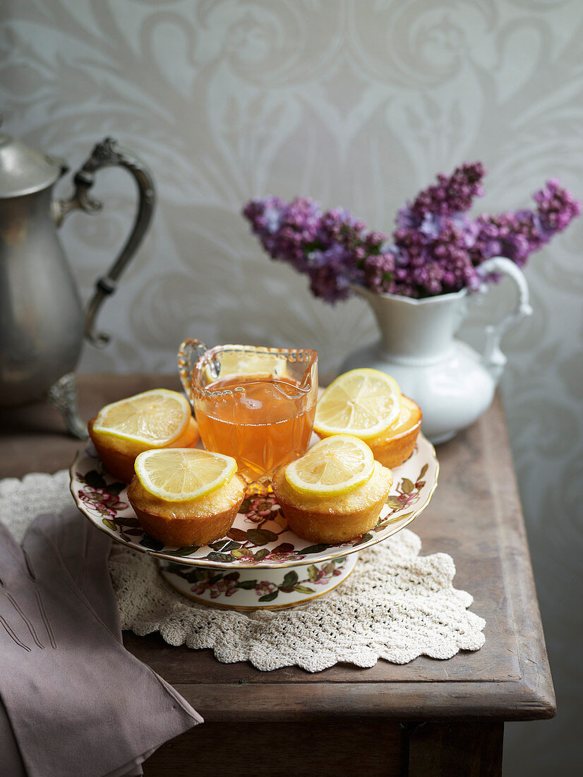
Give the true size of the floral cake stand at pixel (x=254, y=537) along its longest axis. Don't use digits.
Two hundred three millimetres

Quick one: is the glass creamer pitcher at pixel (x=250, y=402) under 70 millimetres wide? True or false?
False

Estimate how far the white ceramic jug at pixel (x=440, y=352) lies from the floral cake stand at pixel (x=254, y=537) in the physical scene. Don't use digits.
Two hundred sixty-four millimetres

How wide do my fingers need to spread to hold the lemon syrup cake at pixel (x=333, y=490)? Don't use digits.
Sixty-four millimetres

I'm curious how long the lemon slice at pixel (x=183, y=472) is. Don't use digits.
Fifty-nine millimetres

